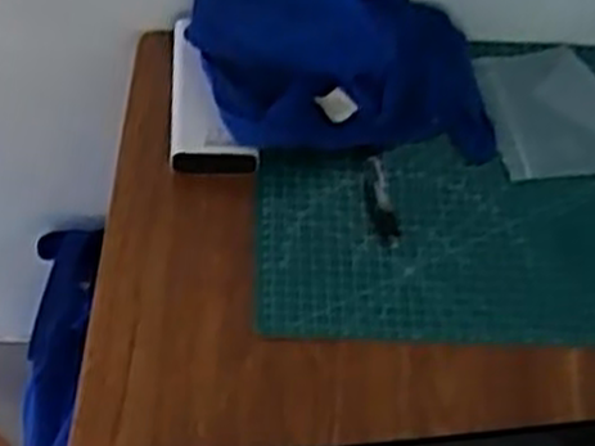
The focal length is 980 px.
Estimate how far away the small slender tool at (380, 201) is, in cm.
75.2
